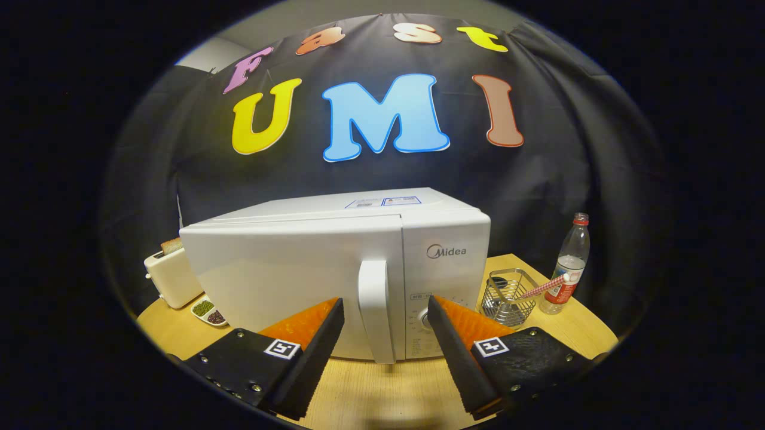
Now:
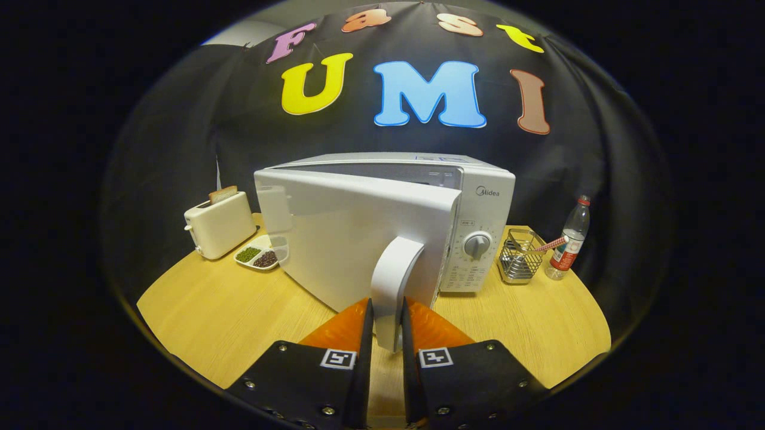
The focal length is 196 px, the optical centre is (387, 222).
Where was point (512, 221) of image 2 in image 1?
[494, 252]
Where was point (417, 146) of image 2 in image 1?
[373, 180]
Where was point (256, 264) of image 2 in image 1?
[209, 319]
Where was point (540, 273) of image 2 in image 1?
[535, 311]
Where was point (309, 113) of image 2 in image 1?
[258, 152]
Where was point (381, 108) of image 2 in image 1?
[330, 140]
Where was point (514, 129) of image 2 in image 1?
[484, 145]
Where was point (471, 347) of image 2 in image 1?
on the gripper
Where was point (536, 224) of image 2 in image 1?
[524, 250]
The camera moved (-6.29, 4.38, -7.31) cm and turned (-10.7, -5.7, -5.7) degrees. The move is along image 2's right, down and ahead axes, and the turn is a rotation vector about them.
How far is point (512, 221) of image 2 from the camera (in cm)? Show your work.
Match in image 1: (494, 252)
Lens distortion: too large to triangulate
Estimated depth ≈ 56.2 cm
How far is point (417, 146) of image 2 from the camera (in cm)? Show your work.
Match in image 1: (373, 180)
Lens distortion: too large to triangulate
Estimated depth ≈ 54.6 cm
